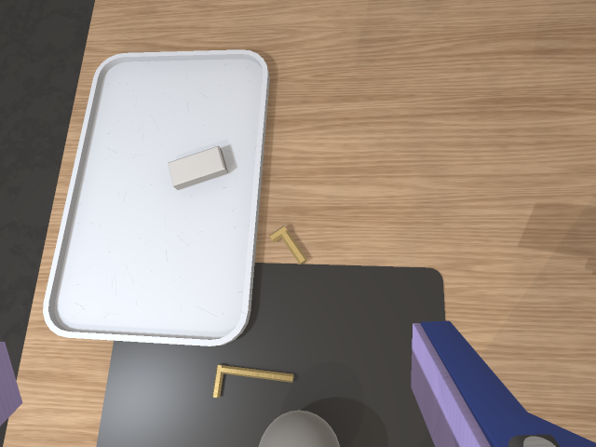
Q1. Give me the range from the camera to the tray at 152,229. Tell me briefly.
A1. 13.6 inches from the camera.

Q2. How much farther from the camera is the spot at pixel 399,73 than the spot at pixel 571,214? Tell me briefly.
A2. Around 2.0 inches deeper.

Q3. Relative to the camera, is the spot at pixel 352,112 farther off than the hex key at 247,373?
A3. Yes.

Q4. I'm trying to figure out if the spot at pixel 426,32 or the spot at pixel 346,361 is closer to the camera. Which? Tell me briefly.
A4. It looks like the spot at pixel 346,361 is nearer.

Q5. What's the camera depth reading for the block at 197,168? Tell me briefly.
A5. I'd estimate 13.5 inches.

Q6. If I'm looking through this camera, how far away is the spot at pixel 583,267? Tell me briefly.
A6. It's roughly 12.0 inches from the lens.

